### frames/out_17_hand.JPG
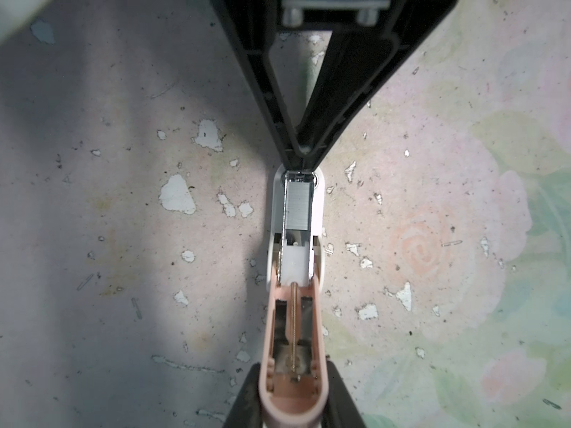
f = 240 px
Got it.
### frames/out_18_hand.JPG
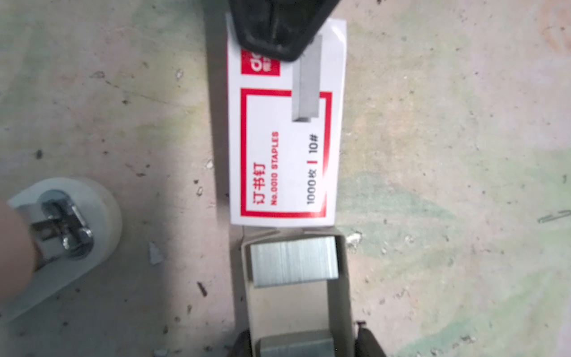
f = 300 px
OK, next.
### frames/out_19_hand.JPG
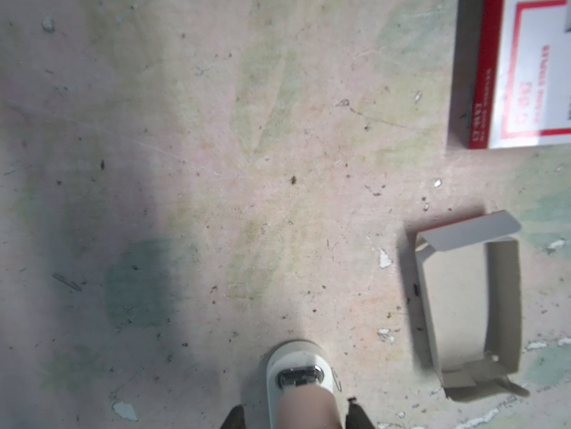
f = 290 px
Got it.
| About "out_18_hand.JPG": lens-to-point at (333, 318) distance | 8.8 cm |
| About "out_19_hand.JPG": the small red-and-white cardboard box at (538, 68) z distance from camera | 8.4 cm |
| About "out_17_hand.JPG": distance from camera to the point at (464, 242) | 13.9 cm |
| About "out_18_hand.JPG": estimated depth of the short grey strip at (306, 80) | 7.9 cm |
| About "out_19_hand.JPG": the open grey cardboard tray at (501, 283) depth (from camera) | 10.4 cm |
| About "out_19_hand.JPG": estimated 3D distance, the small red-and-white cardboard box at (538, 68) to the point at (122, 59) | 12.6 cm |
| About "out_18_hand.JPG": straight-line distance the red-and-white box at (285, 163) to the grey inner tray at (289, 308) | 3.9 cm |
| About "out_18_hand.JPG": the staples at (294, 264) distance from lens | 8.3 cm |
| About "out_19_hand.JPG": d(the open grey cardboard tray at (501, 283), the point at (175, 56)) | 13.8 cm |
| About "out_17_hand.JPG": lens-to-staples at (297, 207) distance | 12.4 cm |
